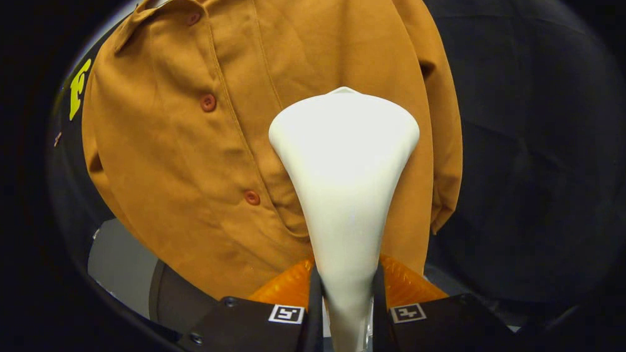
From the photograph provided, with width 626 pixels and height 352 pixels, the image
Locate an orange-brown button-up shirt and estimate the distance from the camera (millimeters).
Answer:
(207, 123), 145 millimeters

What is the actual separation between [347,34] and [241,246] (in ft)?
0.82

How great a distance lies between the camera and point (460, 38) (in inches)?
12.92

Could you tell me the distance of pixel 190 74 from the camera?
0.13m

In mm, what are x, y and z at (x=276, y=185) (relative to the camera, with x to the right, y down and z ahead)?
(-31, 9, 171)

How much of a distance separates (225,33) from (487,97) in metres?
0.57

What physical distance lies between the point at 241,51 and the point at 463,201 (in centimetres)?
73.8

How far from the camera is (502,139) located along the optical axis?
0.34 metres

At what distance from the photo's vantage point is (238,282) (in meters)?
0.22

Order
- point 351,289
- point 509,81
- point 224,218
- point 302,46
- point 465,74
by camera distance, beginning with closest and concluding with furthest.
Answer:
point 351,289
point 302,46
point 224,218
point 509,81
point 465,74

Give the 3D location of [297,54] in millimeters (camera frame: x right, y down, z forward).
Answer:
(-16, -104, 130)

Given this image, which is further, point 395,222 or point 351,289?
point 395,222

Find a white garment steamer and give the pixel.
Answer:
(344, 185)

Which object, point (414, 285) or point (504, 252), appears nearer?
point (414, 285)

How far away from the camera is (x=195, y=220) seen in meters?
0.18

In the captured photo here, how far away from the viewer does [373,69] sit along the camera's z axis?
0.442 ft

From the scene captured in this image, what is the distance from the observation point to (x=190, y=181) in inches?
6.63

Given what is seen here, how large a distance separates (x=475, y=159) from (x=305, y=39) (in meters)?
0.58

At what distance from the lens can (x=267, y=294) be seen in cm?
9.0
